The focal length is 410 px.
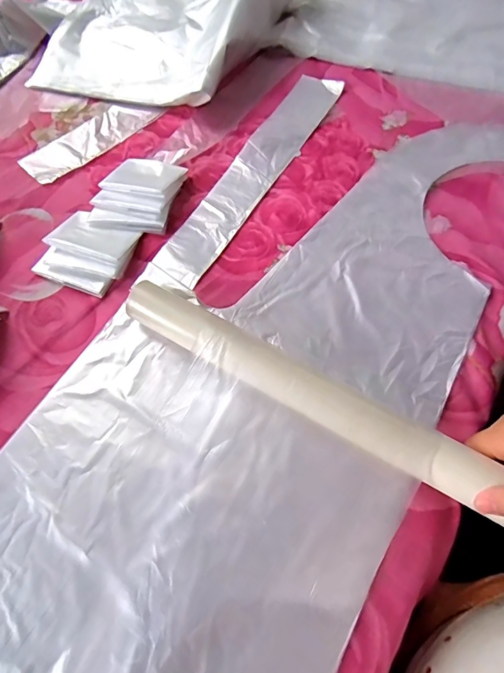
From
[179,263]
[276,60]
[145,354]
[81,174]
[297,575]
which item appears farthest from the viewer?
[276,60]

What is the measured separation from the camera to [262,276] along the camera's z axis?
0.419 m

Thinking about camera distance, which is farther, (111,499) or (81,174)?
(81,174)

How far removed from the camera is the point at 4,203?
472 millimetres

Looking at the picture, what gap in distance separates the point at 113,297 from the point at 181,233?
0.102m

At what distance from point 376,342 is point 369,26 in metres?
0.485

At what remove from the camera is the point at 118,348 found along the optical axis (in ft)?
1.273

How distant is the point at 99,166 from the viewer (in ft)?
1.622

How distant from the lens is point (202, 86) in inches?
19.30

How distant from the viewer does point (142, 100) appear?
53.5 centimetres

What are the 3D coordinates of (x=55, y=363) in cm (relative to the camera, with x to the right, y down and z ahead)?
(-18.5, 2.5, 38.3)

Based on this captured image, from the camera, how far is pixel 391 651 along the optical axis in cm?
28.0

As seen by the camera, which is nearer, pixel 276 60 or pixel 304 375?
pixel 304 375

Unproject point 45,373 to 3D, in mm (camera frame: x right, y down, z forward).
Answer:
(-192, 34, 379)

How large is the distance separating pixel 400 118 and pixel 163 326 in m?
0.401

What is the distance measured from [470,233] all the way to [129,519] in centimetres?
42.5

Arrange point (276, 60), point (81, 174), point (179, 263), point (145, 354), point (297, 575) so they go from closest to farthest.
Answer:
point (297, 575) < point (145, 354) < point (179, 263) < point (81, 174) < point (276, 60)

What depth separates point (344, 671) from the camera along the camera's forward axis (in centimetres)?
27.6

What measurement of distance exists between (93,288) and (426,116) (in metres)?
0.455

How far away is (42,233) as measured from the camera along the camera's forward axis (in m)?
0.453

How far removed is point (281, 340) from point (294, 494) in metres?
0.137

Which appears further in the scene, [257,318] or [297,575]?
[257,318]

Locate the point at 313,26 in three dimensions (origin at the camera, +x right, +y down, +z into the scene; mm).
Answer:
(88, -441, 580)
